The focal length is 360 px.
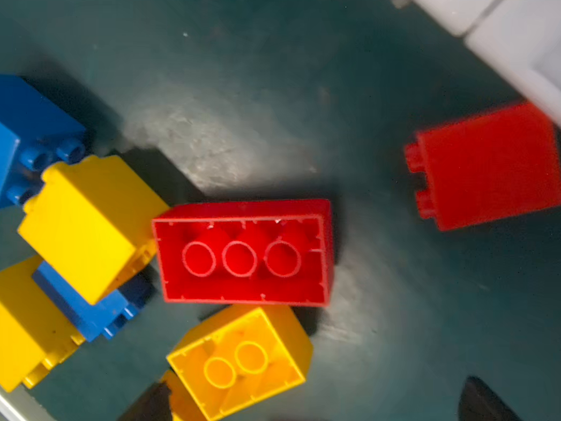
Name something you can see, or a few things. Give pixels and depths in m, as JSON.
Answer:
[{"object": "yellow brick", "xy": [240, 361], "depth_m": 0.145}, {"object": "upturned long red brick", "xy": [243, 255], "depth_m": 0.136}]

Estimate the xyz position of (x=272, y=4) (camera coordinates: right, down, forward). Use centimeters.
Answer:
(-0.2, -7.0, 12.8)

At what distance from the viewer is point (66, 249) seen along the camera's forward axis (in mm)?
140

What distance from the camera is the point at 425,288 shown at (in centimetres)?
14.1

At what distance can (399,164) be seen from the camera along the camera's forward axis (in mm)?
131

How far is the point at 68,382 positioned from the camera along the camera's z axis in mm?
202

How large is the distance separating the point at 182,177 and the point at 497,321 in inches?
5.44

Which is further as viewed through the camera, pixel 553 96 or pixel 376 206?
pixel 376 206

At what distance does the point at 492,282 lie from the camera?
0.133 metres

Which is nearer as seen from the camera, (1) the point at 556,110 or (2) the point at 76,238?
(1) the point at 556,110

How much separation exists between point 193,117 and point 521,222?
13.0cm

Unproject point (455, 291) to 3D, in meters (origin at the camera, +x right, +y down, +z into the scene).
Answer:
(0.069, 0.029, 0.138)

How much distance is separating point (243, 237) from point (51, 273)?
93 mm

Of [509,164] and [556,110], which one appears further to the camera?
[509,164]

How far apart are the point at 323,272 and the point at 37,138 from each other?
0.114 meters

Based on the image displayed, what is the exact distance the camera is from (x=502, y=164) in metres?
0.109

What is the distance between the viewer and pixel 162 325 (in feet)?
0.584

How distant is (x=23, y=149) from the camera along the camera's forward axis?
0.447 feet
